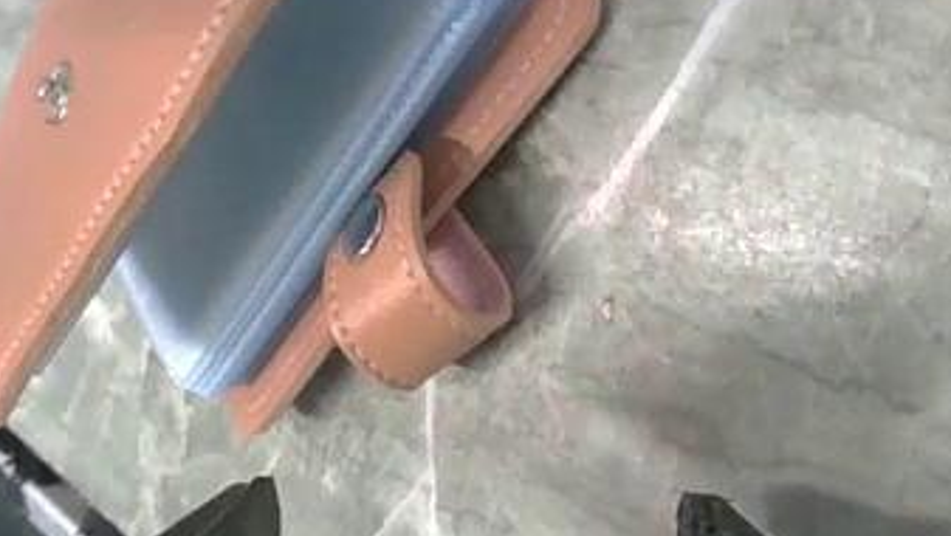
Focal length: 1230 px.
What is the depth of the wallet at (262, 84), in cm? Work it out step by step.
Actual size ≈ 7.0 cm
Endpoints: (35, 17), (493, 153)
Size in pixels = √((493 − 35)² + (153 − 17)²) = 478 px
Distance = focal length × actual size ÷ size in pixels = 1230 × 7.0 ÷ 478 = 18.0 cm
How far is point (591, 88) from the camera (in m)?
0.160
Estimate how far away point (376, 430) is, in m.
0.206
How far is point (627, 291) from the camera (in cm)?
16.3
